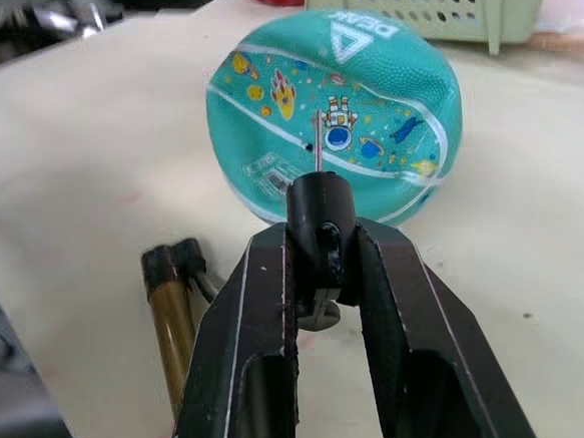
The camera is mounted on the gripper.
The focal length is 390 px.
Quick one: depth of the ball at (338, 111)? -> Maybe 274 millimeters.
Estimate the distance that separates the ball at (338, 111) and point (372, 175). -> It's about 62 millimeters.
Estimate how far from the lens point (368, 138) is. -> I'd say 261 millimeters.
Would point (309, 38) be farther from the viewpoint than point (215, 118)? Answer yes or no. -> No.
Estimate how far from the lens point (222, 119) is. -> That's 293 millimeters.
Is point (269, 161) set back farther from the camera than point (372, 175)? Answer yes or no. -> Yes.
What's the z-distance of point (211, 278) from the camera? -> Depth: 299 millimeters.
